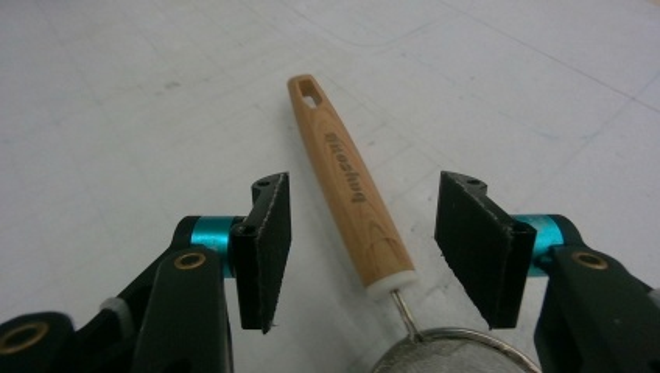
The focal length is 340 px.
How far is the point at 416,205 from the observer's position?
0.158 meters

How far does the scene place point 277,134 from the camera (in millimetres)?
183

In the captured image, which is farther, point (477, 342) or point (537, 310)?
point (537, 310)

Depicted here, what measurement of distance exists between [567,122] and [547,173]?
45 millimetres

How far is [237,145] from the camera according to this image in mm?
178

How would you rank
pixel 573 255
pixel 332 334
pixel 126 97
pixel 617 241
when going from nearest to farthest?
pixel 573 255
pixel 332 334
pixel 617 241
pixel 126 97

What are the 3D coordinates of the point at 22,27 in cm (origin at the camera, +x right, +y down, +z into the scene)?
(-22.0, -11.4, 24.1)

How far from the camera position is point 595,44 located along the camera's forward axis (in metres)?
0.236

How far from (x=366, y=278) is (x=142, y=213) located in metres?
0.105

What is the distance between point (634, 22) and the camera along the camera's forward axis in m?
0.253

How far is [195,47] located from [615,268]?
246 millimetres

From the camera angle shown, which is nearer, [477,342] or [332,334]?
[477,342]

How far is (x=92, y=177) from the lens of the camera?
0.165 meters

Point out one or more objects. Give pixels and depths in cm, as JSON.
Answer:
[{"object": "small strainer", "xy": [455, 353], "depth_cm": 9.2}, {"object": "wooden handle", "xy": [347, 182], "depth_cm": 14.1}]

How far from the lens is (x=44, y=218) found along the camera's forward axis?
0.152 metres

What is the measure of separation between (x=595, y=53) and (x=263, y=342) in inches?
10.83

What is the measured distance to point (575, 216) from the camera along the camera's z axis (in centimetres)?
15.5

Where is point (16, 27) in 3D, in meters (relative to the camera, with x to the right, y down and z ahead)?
(-0.224, -0.114, 0.241)
